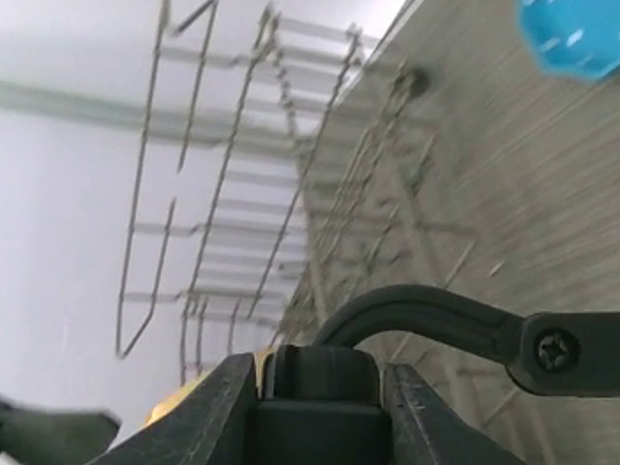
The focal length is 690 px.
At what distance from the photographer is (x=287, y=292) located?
3.121 ft

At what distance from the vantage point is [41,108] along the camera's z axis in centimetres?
91.9

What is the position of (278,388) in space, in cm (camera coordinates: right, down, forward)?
(-0.7, 3.2, 14.2)

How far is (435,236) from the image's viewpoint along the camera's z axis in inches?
23.38

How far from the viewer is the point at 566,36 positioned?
448 mm

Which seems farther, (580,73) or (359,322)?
(580,73)

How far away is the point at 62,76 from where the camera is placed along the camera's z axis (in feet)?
2.963

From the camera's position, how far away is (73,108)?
0.932 metres

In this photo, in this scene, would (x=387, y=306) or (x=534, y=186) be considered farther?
(x=534, y=186)

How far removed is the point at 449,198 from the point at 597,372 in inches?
17.42

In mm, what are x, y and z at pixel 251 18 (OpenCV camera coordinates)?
(-63, -233, 783)

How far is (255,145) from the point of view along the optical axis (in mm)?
1004

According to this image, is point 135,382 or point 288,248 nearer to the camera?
point 135,382

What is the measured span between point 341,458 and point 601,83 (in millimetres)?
368

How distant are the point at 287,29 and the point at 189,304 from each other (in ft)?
1.224

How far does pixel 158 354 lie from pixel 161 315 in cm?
5.1

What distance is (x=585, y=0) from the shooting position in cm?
43.5

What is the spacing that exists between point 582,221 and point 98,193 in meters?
0.674

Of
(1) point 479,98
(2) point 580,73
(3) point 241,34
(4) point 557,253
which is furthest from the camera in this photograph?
(3) point 241,34

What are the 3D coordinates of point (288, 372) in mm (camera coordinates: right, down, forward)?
(-4, 29, 142)

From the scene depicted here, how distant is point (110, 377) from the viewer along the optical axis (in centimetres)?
86.1

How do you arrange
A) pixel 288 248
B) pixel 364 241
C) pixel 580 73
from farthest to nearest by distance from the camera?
1. pixel 288 248
2. pixel 364 241
3. pixel 580 73

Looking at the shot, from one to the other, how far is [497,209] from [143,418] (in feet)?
1.811
